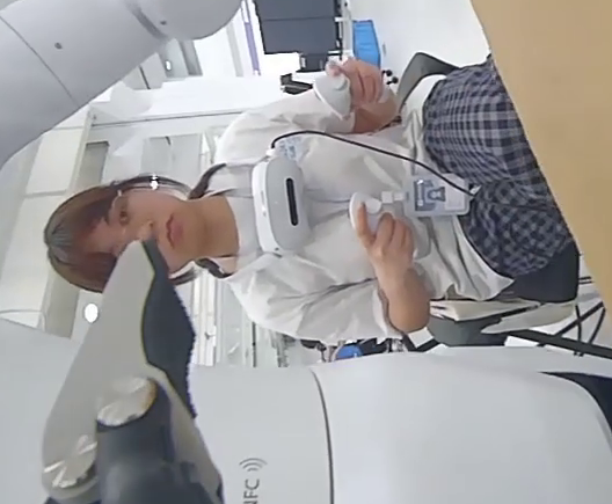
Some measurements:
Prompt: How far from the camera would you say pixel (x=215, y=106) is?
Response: 591.3 centimetres.

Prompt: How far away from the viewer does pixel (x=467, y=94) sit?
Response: 74.4 centimetres.

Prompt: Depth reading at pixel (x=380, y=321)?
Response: 99.2 centimetres.

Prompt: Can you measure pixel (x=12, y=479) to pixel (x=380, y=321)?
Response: 74.9 centimetres.

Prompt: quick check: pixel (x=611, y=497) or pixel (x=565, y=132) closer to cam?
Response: Pixel (x=565, y=132).

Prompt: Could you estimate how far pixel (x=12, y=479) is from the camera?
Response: 28.9 centimetres.

